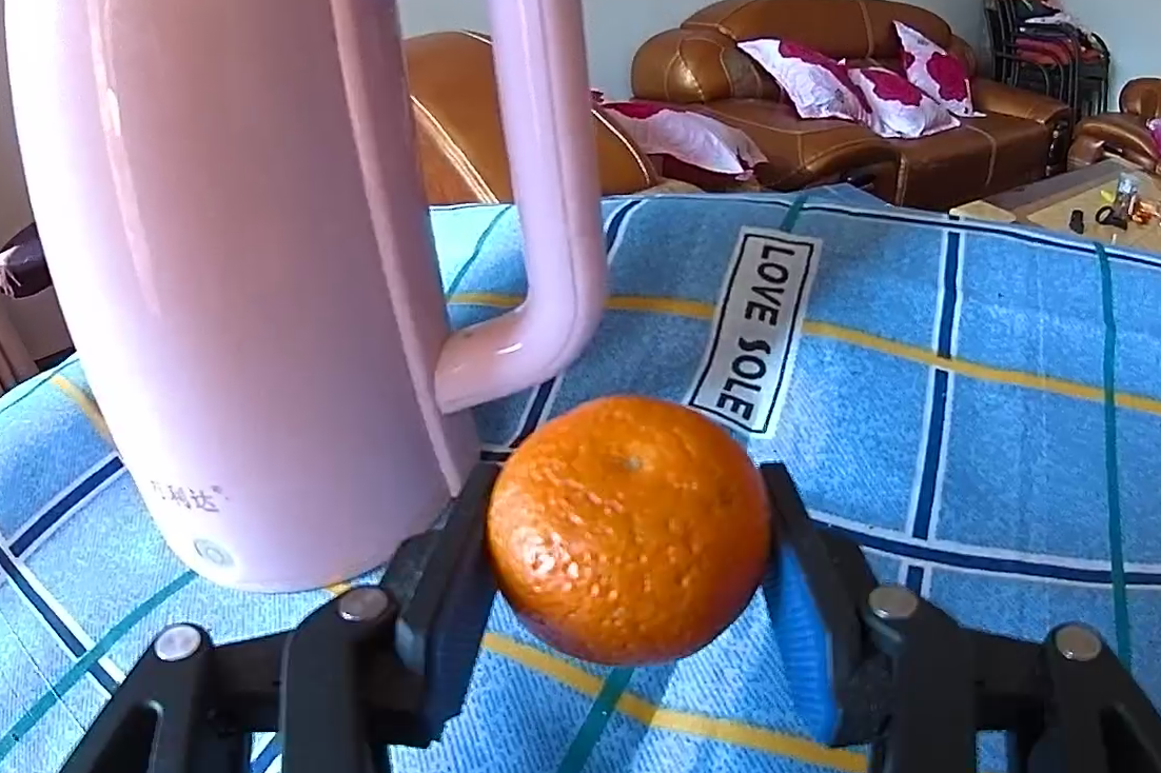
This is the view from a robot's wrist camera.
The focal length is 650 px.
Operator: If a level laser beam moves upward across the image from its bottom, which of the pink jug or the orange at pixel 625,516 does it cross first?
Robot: The orange.
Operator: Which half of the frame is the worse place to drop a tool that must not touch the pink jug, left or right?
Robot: Left.
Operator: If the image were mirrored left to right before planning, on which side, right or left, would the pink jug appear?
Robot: Right.
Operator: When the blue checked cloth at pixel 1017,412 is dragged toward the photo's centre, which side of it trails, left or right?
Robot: Right.
